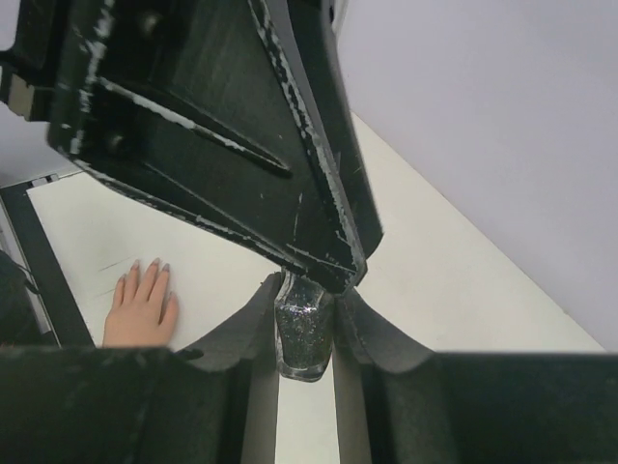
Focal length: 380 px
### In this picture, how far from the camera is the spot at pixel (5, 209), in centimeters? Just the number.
60.7

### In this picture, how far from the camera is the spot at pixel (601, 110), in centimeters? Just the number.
54.4

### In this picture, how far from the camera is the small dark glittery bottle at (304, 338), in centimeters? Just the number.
11.0

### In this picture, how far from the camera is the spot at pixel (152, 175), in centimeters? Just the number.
10.0

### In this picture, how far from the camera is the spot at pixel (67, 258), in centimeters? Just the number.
57.4

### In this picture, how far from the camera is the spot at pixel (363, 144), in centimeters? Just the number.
87.4

